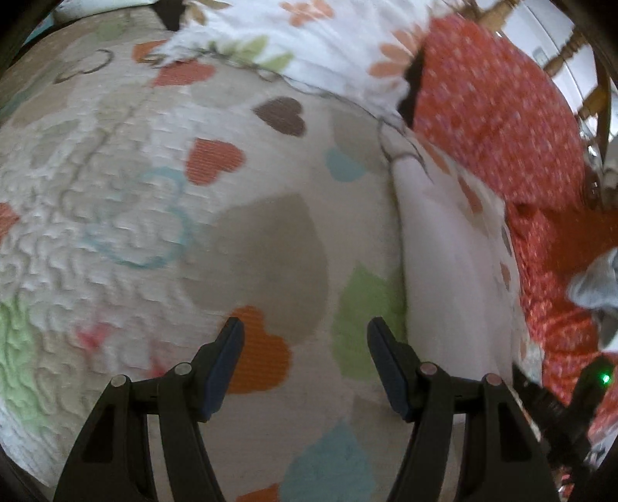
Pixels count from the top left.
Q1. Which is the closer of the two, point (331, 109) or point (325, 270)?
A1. Point (325, 270)

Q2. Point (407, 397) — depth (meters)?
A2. ~0.06 meters

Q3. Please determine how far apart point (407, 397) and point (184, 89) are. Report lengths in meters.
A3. ~0.35 meters

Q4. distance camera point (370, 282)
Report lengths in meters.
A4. ~0.21 meters

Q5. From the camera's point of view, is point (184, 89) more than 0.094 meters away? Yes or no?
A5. Yes

